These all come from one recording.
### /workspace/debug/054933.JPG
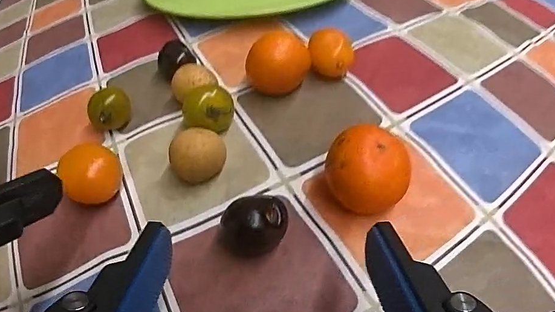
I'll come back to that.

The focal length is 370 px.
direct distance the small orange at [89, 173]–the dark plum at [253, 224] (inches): 3
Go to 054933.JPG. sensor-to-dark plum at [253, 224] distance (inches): 6
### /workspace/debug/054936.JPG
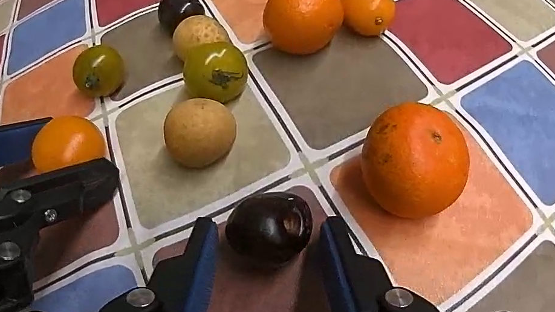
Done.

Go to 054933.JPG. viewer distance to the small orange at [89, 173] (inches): 7
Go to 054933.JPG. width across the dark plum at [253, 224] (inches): 1
